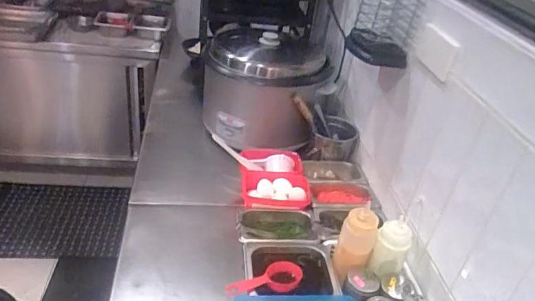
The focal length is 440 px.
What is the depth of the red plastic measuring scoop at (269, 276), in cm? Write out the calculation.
Edge pixels: (227, 285), (300, 282)
Physical size ≈ 13.8 cm
Size in the image = √((300 - 227)² + (285 - 282)²) = 73 px
Distance from the camera = focal length · physical size / size in the image = 440 · 13.8 / 73 = 83.2 cm
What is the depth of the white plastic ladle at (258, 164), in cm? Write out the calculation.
Edge pixels: (213, 140), (295, 164)
Physical size ≈ 21.7 cm
Size in the image = √((295 - 213)² + (164 - 140)²) = 85 px
Distance from the camera = focal length · physical size / size in the image = 440 · 21.7 / 85 = 112.3 cm
